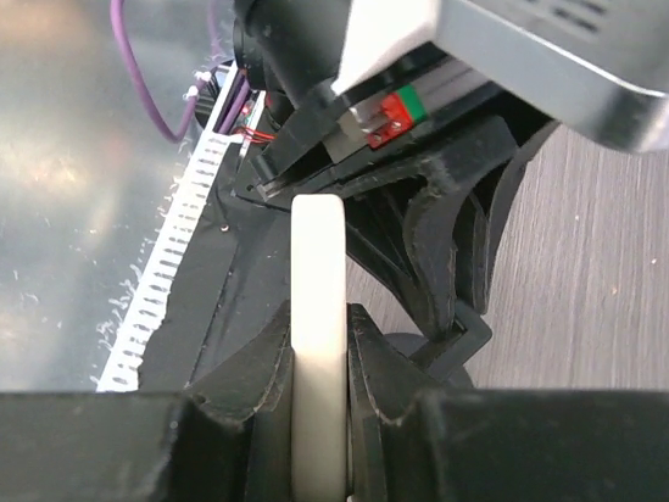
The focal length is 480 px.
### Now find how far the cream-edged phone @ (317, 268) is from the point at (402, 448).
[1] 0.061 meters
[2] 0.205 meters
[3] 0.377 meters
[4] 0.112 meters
1

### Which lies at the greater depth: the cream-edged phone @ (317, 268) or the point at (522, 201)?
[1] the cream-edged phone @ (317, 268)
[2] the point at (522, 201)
2

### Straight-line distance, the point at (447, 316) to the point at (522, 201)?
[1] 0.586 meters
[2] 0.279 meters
2

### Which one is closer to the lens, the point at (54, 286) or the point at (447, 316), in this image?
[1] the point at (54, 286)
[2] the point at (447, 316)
2

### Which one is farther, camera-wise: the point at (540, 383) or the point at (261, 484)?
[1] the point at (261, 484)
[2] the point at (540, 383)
2

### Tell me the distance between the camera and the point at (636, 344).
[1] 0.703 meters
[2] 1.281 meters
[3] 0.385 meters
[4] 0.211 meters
3

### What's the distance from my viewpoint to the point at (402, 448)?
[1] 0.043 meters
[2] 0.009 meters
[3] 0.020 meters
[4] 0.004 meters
1

